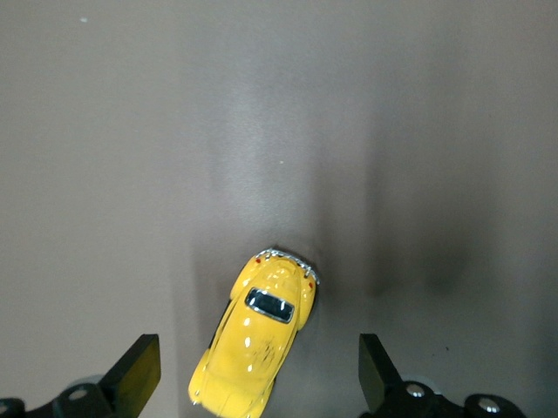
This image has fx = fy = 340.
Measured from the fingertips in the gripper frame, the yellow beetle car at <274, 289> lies 1 cm right, 2 cm up and 1 cm forward.
